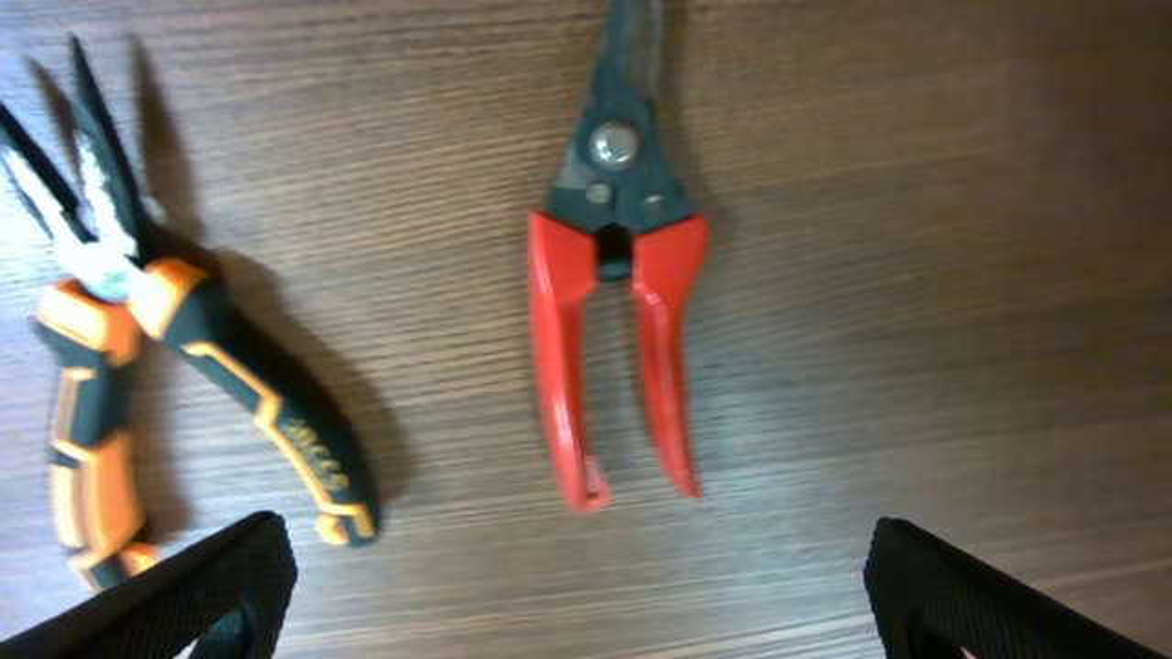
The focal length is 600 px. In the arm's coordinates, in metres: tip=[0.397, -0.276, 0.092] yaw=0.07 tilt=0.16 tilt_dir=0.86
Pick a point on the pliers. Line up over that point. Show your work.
Pliers: pixel (616, 229)
Spot straight below the gripper: (549, 360)
Gap right in the picture ≈ 0.020 m
Gap up in the picture ≈ 0.037 m
Picture right, in the arm's axes = (cos(yaw), sin(yaw)) = (cos(0.07), sin(0.07)) = (0.998, 0.070)
Picture up, in the arm's axes = (-sin(yaw), cos(yaw)) = (-0.070, 0.998)
Move = gap right · picture right + gap up · picture up = 0.020 · (0.998, 0.070) + 0.037 · (-0.070, 0.998) = (0.017, 0.038) m
New position = tip + move = (0.397, -0.276) + (0.017, 0.038) = (0.414, -0.238) m
Length of the move = √(0.017² + 0.038²) = 0.042 m
Already lined up (within 0.02 m)? 0.042 ≥ 0.02, so no
